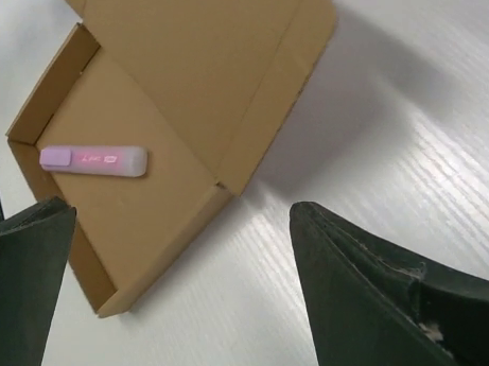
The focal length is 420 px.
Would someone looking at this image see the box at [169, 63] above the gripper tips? Yes.
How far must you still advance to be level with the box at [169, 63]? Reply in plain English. The forward distance from the fingertips along the gripper's axis to the box at [169, 63] is 5.4 in.
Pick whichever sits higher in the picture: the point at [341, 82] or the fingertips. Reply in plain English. The point at [341, 82] is higher in the picture.
